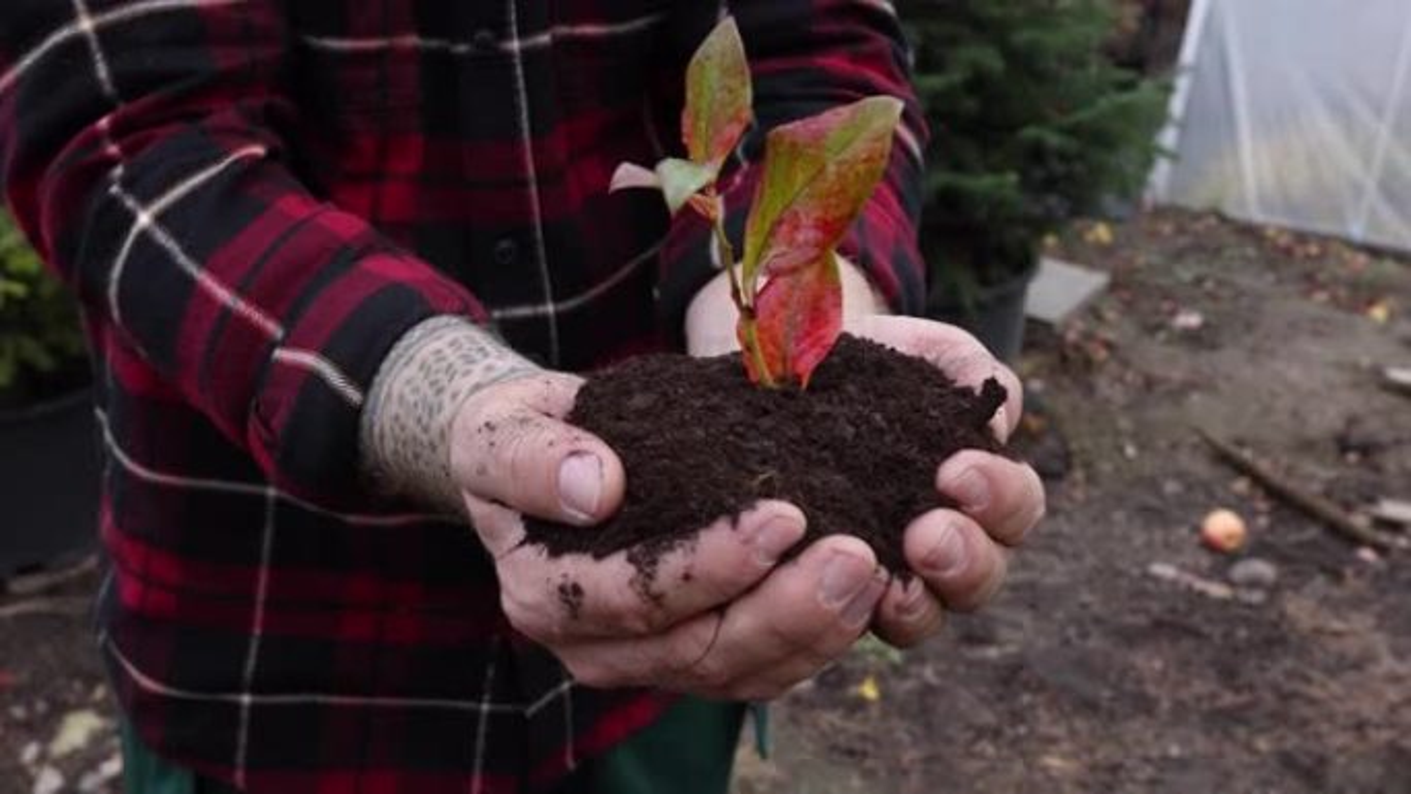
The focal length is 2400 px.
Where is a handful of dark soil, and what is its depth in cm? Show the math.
Location: (774, 446)
Endpoints: (531, 524), (985, 425)
Size in pixels = sqrt((985 - 531)**2 + (524 - 425)**2) = 465 px
True size ~ 15.6 cm
Distance from the camera = focal length * true size / size in pixels = 2400 * 15.6 / 465 = 80.5 cm
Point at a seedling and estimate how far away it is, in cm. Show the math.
Location: (780, 205)
Endpoints: (731, 19), (805, 386)
Size in pixels = sqrt((805 - 731)**2 + (386 - 19)**2) = 374 px
True size ~ 13.0 cm
Distance from the camera = focal length * true size / size in pixels = 2400 * 13.0 / 374 = 83.4 cm
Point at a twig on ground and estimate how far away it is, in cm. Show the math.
Location: (1298, 495)
Endpoints: (1197, 432), (1391, 549)
Size in pixels = sqrt((1391 - 1197)**2 + (549 - 432)**2) = 227 px
True size ~ 20.3 cm
Distance from the camera = focal length * true size / size in pixels = 2400 * 20.3 / 227 = 214.6 cm
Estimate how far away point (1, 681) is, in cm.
174.7
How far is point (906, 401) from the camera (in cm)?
82.9
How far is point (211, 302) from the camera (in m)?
0.823
